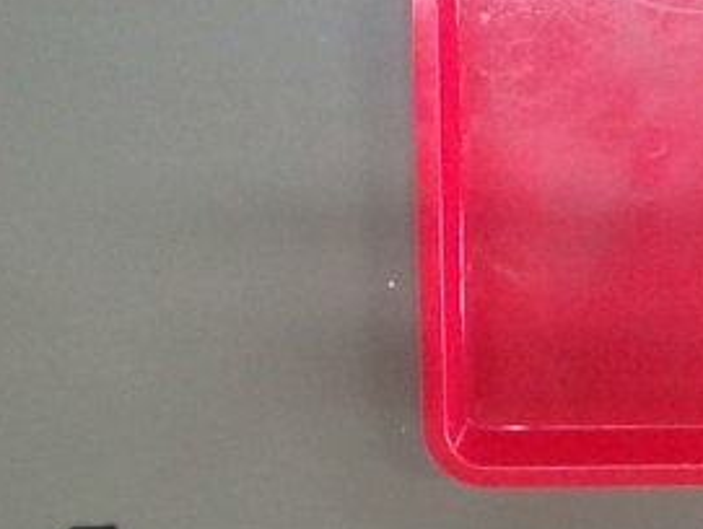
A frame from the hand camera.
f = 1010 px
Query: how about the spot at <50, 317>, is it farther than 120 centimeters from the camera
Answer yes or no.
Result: no
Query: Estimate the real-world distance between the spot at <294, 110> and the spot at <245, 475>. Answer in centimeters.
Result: 22.6 centimeters
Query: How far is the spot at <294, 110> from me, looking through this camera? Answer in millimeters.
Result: 578 millimeters
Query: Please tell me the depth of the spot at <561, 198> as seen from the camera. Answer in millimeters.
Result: 565 millimeters
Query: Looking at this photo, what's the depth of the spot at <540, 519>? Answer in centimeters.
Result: 61.4 centimeters
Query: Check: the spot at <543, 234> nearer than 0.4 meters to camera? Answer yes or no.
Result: no
